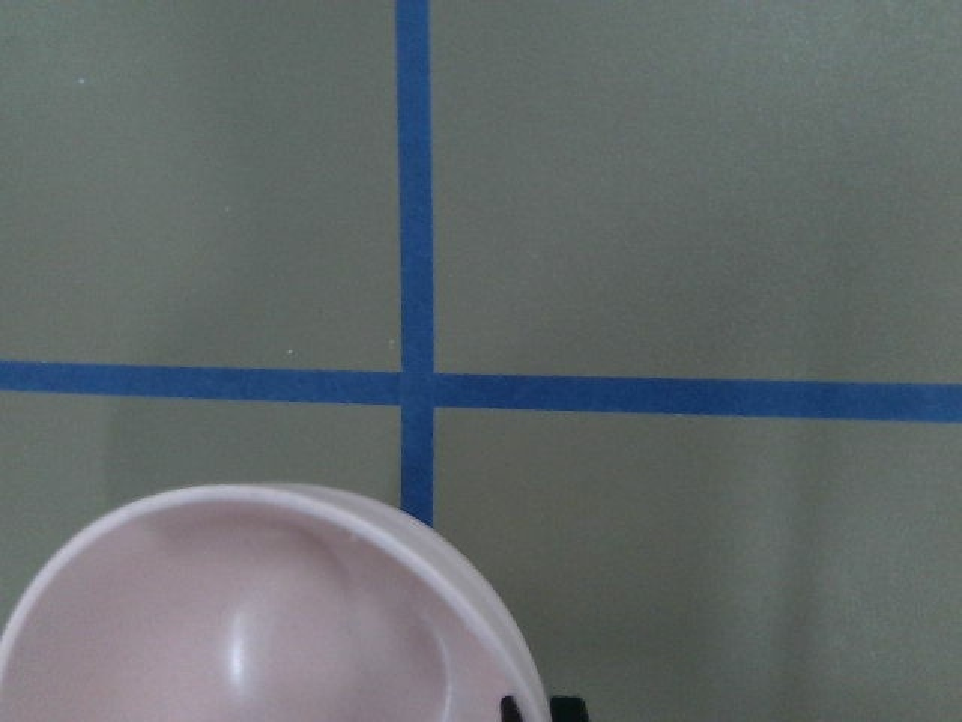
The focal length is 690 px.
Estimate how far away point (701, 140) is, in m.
0.187
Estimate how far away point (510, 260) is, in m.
0.198
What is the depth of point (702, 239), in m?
0.188
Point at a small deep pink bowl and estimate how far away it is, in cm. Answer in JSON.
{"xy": [278, 602], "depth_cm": 19.0}
